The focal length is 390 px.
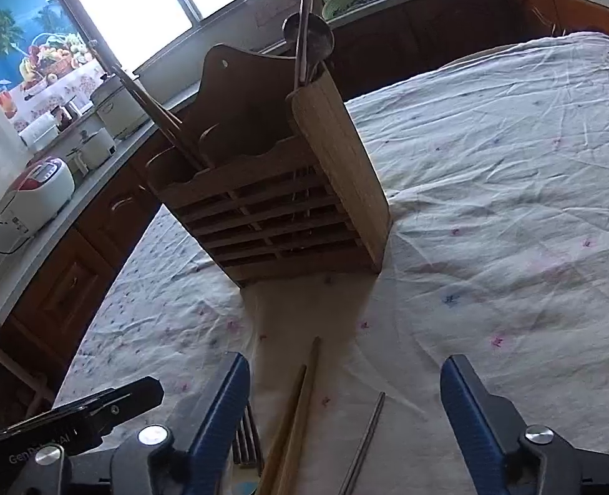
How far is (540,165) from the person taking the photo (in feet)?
0.856

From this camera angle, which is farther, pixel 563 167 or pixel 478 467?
pixel 563 167

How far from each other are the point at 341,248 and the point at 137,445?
21.6 cm

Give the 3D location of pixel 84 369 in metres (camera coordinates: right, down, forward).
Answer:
(-0.273, 0.145, 0.398)

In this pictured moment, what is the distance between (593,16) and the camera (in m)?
0.467

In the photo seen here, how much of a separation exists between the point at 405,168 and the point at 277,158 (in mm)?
167

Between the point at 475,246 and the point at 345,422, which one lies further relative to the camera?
the point at 475,246

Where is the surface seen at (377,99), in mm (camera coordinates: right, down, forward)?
(98, -208, 504)

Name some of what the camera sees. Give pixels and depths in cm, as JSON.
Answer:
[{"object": "steel fork", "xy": [247, 440], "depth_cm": 21.8}]

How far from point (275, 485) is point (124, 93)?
6.036 ft

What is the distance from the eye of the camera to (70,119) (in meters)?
1.674

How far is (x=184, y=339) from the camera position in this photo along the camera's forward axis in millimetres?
332

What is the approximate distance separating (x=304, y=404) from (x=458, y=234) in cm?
15.7

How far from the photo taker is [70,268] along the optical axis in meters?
1.030

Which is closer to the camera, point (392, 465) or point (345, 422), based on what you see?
point (392, 465)

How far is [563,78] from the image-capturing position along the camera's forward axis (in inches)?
13.12

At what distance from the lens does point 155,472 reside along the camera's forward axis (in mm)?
65

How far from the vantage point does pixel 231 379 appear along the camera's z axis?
103 millimetres
